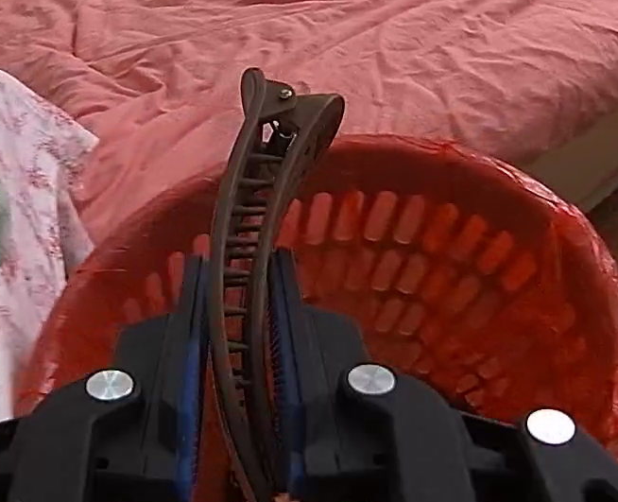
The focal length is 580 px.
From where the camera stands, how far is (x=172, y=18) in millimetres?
1015

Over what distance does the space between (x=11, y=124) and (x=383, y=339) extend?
34.0 cm

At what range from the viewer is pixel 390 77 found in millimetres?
738

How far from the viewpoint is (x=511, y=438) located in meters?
0.079

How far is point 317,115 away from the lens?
0.121 metres

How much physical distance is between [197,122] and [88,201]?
0.622 feet

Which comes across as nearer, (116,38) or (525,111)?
(525,111)

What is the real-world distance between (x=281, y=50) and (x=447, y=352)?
1.995 feet

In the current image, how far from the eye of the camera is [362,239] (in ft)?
1.185

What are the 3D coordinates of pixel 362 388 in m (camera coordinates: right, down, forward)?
(0.008, 0.020, 0.082)

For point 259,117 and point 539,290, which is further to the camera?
point 539,290

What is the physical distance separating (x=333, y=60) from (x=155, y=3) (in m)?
0.530

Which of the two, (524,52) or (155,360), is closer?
(155,360)

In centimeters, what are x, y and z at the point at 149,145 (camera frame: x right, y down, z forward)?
(-21.0, -13.7, 74.2)

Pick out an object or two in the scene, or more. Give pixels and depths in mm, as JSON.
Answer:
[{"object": "brown hair clip", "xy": [253, 268], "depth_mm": 109}]

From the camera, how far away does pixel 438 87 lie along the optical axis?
27.86 inches

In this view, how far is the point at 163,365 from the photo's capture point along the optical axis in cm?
8.8

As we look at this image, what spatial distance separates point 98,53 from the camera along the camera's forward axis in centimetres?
98.1
